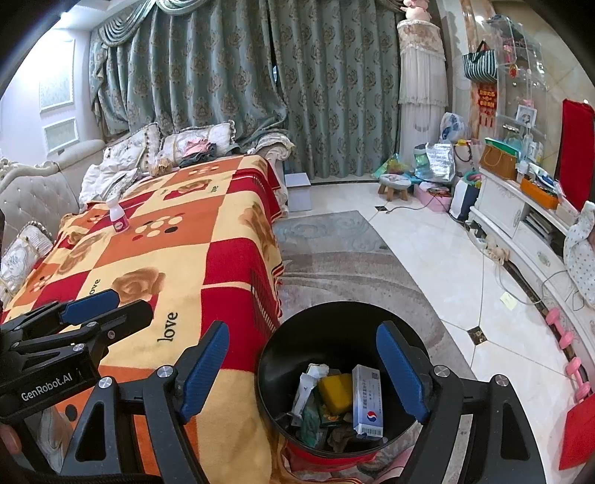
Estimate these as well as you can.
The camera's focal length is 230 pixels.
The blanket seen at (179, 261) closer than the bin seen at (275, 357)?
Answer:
nope
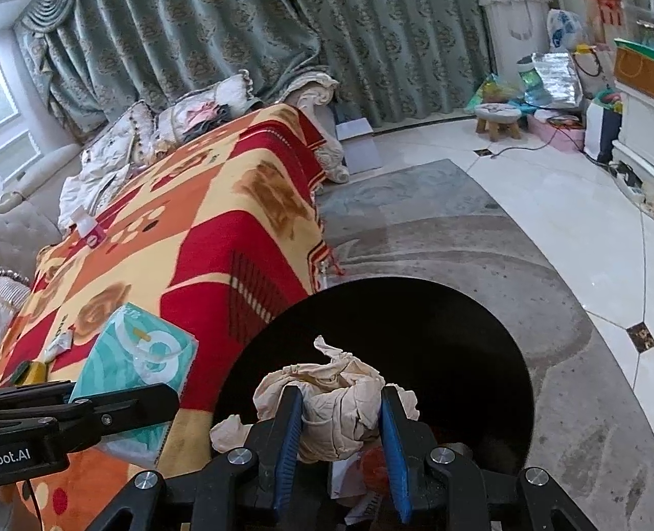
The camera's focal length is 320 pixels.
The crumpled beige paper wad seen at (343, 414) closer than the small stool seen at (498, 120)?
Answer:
yep
